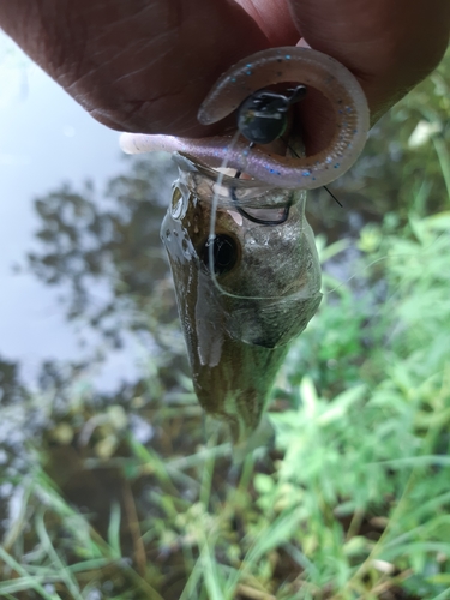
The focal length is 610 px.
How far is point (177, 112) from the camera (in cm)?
12.4
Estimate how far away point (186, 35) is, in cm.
11.4
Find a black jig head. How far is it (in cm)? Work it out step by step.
Location: (267, 114)
Edges: (243, 133), (304, 85)
Apparent size = √((304 − 243)² + (133 − 85)²) = 78 px
Actual size ≈ 1.4 cm
Distance = focal length × actual size / apparent size = 610 × 1.4 / 78 = 10.9 cm
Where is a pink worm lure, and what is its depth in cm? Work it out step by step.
Location: (257, 157)
Edges: (123, 143), (367, 107)
Apparent size = √((367 − 123)² + (143 − 107)²) = 247 px
Actual size ≈ 4.6 cm
Distance = focal length × actual size / apparent size = 610 × 4.6 / 247 = 11.4 cm
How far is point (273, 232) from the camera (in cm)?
13.2
